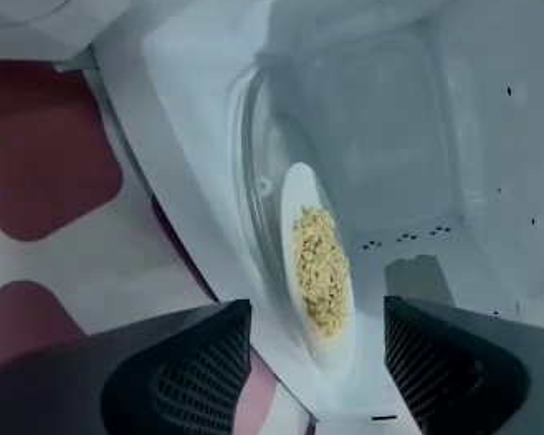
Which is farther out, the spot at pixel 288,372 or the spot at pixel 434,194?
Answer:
spot at pixel 434,194
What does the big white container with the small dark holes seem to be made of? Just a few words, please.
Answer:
White plastic
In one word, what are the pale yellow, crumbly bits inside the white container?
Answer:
Food
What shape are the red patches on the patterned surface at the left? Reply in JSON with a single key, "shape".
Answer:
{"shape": "rounded square"}
